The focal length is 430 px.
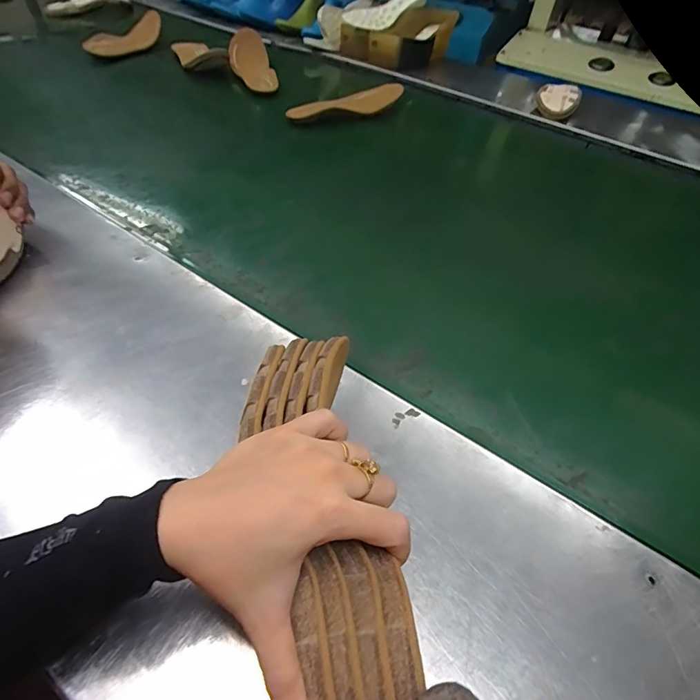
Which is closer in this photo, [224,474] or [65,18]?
[224,474]

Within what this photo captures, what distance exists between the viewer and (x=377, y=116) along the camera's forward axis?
35.13 inches

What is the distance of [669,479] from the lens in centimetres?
39.6

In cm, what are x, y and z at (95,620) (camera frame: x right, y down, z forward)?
(-15.5, 16.5, 26.2)

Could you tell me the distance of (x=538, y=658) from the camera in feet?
0.88

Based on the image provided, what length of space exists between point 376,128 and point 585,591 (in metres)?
0.85

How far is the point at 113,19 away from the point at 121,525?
62.62 inches

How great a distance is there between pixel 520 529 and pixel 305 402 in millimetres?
192

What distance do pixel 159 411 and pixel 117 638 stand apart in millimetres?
165

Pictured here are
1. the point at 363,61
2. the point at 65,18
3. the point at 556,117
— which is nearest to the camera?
the point at 556,117

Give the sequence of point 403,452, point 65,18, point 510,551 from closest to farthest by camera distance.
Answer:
1. point 510,551
2. point 403,452
3. point 65,18

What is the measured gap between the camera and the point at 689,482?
1.297ft

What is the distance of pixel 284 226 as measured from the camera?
1.977 ft

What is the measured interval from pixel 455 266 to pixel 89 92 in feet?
2.90

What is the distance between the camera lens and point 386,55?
1.04m

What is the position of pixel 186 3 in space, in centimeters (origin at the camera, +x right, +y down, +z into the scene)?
(-48.8, -103.5, 128.1)

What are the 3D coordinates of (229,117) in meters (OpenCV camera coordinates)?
(-0.296, -0.572, 1.053)

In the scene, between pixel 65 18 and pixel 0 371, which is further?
pixel 65 18

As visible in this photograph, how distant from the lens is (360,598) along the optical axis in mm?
226

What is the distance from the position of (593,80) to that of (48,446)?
76.92 inches

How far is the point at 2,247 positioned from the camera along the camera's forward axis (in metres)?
0.46

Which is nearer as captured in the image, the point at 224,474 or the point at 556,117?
the point at 224,474

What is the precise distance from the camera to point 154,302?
0.47 meters
